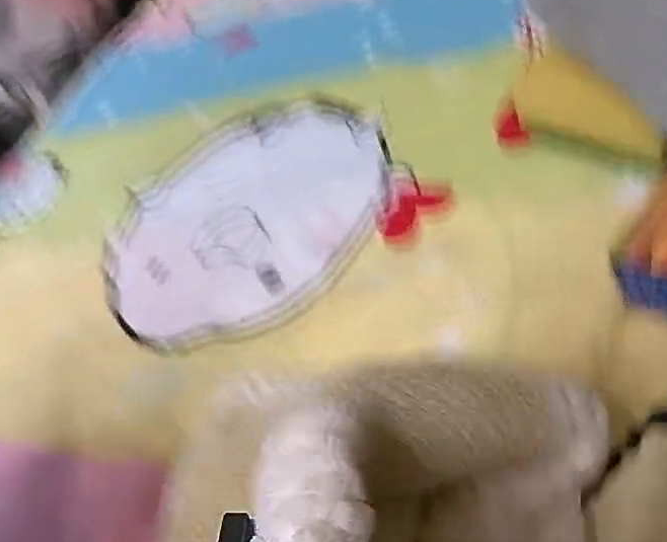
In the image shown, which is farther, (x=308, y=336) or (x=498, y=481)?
(x=308, y=336)

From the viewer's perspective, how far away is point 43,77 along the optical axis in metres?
0.595

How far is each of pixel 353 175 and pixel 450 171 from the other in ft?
0.148

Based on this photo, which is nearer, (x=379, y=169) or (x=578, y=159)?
(x=578, y=159)

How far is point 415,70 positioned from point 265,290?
15.1 cm

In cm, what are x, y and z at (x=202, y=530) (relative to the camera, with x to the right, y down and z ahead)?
(-3.7, 7.3, 16.3)

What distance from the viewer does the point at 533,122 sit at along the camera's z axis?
24.0 centimetres

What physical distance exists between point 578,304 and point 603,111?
0.242 feet

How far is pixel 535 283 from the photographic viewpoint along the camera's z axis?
8.06 inches

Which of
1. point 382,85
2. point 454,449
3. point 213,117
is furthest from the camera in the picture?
point 213,117

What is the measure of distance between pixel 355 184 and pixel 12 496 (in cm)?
20.2

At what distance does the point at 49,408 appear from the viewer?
0.254 m

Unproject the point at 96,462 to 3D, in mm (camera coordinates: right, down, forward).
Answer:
(-93, 74, 225)

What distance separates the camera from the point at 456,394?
149mm

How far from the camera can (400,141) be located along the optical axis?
284 millimetres

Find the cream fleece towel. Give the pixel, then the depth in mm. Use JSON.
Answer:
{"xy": [493, 428], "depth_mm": 147}

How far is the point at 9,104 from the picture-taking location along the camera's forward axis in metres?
0.666

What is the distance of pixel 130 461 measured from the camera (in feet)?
0.718
